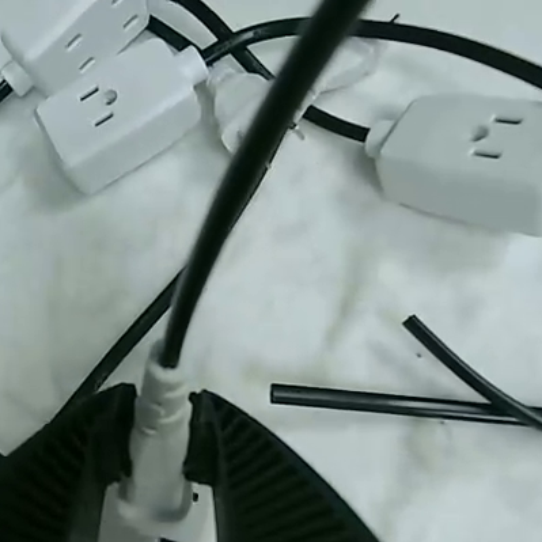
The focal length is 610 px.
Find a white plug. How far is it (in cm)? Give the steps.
Position in the image: (473, 159)
Edge pixels: (462, 221), (482, 97)
Span in pixels = sqrt((482 - 462)^2 + (221 - 97)^2) = 126 px
Real span ≈ 3.3 cm
Depth = focal length * real span / span in pixels = 610 * 3.3 / 126 = 16.0 cm
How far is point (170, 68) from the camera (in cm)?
19.3
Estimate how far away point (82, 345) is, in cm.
19.0
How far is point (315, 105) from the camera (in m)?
0.203
